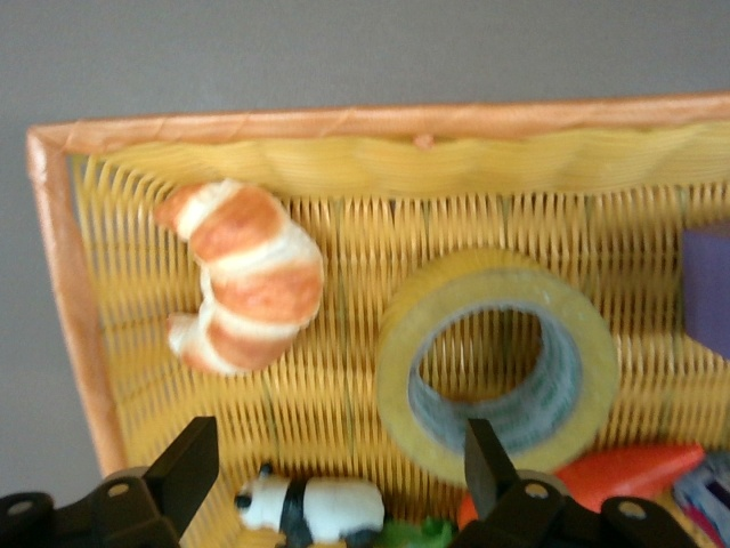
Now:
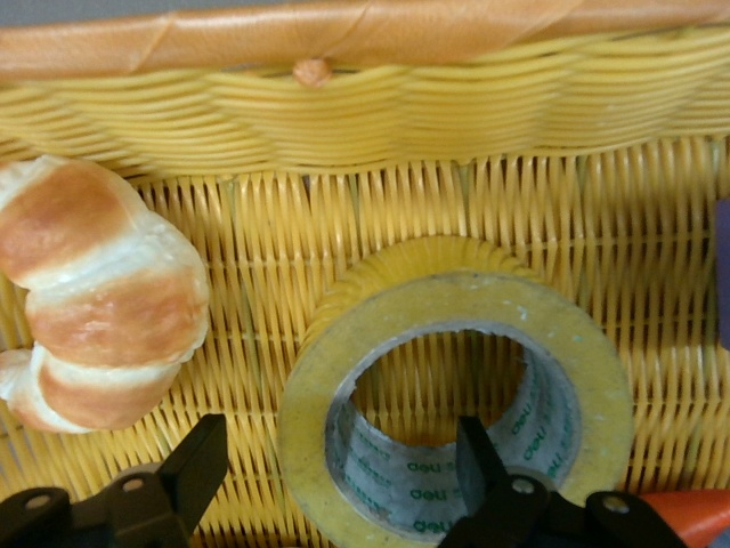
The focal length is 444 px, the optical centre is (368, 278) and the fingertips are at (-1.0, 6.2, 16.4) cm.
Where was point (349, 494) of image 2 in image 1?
[420, 422]
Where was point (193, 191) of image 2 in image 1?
[310, 206]
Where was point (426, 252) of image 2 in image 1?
[476, 258]
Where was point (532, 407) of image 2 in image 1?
[546, 371]
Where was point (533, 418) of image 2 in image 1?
[547, 378]
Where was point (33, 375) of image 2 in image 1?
[201, 330]
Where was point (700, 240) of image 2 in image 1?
[672, 258]
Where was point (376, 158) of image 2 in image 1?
[443, 189]
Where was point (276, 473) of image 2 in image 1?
[349, 420]
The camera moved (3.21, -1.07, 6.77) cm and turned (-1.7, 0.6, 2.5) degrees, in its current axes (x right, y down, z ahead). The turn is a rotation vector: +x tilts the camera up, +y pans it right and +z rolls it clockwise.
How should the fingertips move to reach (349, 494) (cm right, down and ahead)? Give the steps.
Match in image 1: (420, 422)
Lens distortion: small
Corrected for the turn = (420, 422) rotated by (1.7, -0.6, -2.5) degrees = (421, 405)
Disparity in y = 405 - 494 = -89 px
Pixels from centre = 405 - 278 = 127 px
Depth = (focal length × move down - pixels from centre × move ahead) / disparity = (444 × (-1.07) - 127 × 6.77) / (-89) = (-475.08 - 859.79) / (-89) = -1334.87 / (-89) = 15.0 cm
Right of the camera = (x - centre x) × depth / focal length = (349 - 368) × 15.0 / 444 = -0.6 cm
Down from the camera = (y - centre y) × depth / focal length = (494 - 278) × 15.0 / 444 = 7.3 cm
Offset = (right, down, depth) - fingertips = (-0.6, 7.3, 15.0) - (-1.0, 6.2, 16.4) = (0.4, 1.1, -1.4) cm
Is that point where the fingertips would close? maybe
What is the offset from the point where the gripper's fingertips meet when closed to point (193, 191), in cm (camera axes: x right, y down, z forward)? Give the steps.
Match in image 1: (310, 206)
Lens distortion: small
Corrected for the turn = (310, 206) rotated by (1.7, -0.6, -2.5) degrees = (302, 195)
Disparity in x = 302 - 193 = 109 px
Pixels from centre = 302 - 368 = -66 px
Depth = (focal length × move right - pixels from centre × move ahead) / disparity = (444 × 3.21 - (-66) × 6.77) / 109 = (1425.24 - (-446.82)) / 109 = 1872.06 / 109 = 17.2 cm
Right of the camera = (x - centre x) × depth / focal length = (193 - 368) × 17.2 / 444 = -6.8 cm
Down from the camera = (y - centre y) × depth / focal length = (191 - 278) × 17.2 / 444 = -3.4 cm
Offset = (right, down, depth) - fingertips = (-6.8, -3.4, 17.2) - (-1.0, 6.2, 16.4) = (-5.8, -9.6, 0.8) cm
Is that point where the fingertips would close? no
